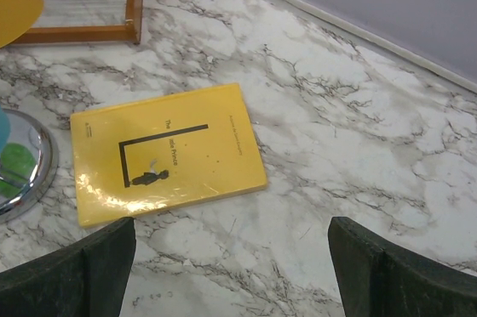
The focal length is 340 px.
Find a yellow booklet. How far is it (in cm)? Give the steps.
Pixel: (173, 150)
Edge pixels: (75, 171), (252, 133)
Apparent size = √((252 - 75)² + (171 - 133)²) = 181 px
Actual size ≈ 21.3 cm
Depth = focal length × actual size / apparent size = 340 × 21.3 / 181 = 40.0 cm
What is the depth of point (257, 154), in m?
0.405
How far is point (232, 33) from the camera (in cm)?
49.1
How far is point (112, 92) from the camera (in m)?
0.445
